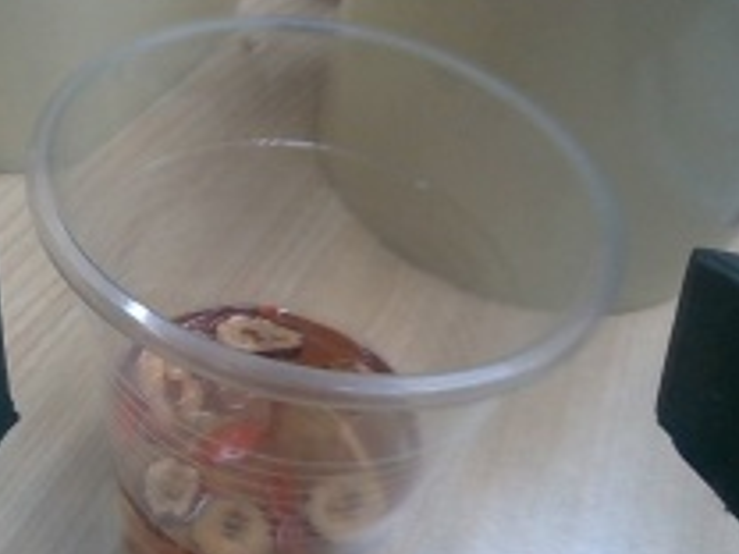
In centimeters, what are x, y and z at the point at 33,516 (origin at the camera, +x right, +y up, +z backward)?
(-6.7, -4.8, -14.8)

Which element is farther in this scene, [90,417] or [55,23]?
[55,23]

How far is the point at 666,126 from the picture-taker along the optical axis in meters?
0.186

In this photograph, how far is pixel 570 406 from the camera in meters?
0.201

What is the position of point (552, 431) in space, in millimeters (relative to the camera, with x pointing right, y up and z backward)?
(43, -37, -194)

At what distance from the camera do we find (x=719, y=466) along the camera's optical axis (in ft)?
0.317

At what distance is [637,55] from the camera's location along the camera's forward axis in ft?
0.574

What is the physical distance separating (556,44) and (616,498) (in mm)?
104

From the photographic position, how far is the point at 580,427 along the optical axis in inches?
7.75

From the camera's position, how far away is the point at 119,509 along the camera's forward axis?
15.4 cm

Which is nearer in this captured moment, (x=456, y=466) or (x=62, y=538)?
(x=62, y=538)

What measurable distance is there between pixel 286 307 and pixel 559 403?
73 millimetres

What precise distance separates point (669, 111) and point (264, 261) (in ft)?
0.346

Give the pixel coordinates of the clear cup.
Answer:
(310, 367)

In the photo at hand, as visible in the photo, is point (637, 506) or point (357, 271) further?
point (357, 271)

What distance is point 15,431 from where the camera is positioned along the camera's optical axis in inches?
6.26

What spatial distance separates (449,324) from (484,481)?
0.046 meters

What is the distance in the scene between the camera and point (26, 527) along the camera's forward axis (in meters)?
0.146
